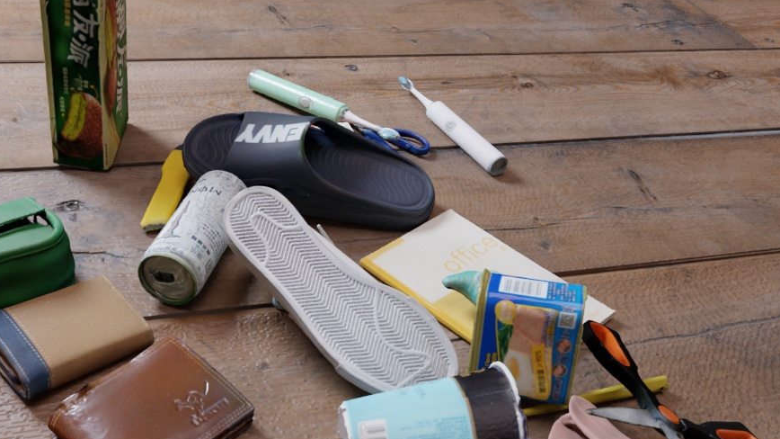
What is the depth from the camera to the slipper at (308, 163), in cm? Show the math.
Edges: (189, 131), (432, 211)
True span across the line of sight ≈ 26.1 cm
Span in the image = sqrt((432 - 189)^2 + (211 - 131)^2) = 256 px
Focal length ≈ 820 px
Depth = focal length * true span / span in the image = 820 * 26.1 / 256 = 83.6 cm
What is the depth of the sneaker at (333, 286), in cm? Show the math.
Edges: (232, 198), (455, 375)
True span across the line of sight ≈ 24.5 cm
Span in the image = sqrt((455 - 232)^2 + (375 - 198)^2) = 285 px
Depth = focal length * true span / span in the image = 820 * 24.5 / 285 = 70.5 cm
